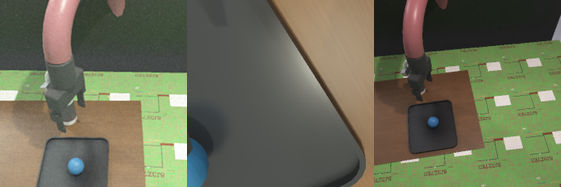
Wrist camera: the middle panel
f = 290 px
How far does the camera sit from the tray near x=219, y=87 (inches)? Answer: ~7.7 in
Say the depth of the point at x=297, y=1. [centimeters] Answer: ~16.6 cm
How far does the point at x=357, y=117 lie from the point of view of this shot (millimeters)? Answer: ~194 mm
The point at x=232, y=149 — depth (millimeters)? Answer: ~216 mm
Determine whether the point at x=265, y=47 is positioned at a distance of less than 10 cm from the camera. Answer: no
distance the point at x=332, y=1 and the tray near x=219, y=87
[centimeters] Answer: ~8.8 cm
